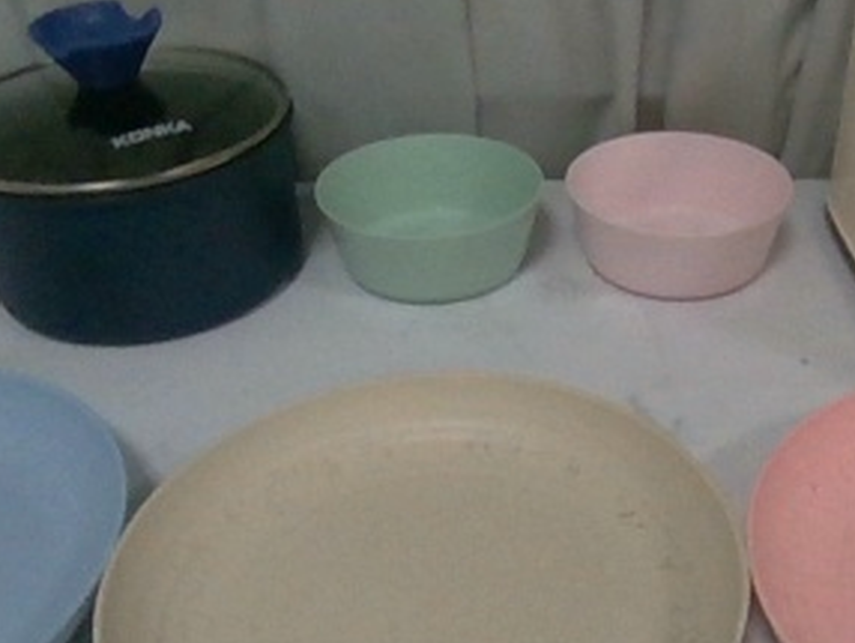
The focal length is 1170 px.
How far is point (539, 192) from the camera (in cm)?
61.4
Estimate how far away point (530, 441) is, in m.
0.495
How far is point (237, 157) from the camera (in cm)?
54.2
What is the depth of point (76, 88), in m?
0.571
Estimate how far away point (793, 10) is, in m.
0.637
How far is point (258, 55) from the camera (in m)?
0.631
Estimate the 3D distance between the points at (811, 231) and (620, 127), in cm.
12.4
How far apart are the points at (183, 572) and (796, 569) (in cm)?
22.9
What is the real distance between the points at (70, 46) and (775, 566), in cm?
39.6
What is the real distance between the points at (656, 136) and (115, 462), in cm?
36.2
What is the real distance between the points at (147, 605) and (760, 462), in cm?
23.5
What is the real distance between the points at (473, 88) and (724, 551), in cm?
34.7
